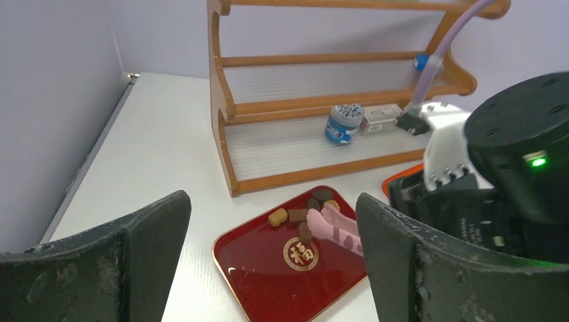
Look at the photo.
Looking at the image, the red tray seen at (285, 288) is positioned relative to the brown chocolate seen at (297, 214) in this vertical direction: down.
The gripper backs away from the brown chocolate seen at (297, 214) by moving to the left.
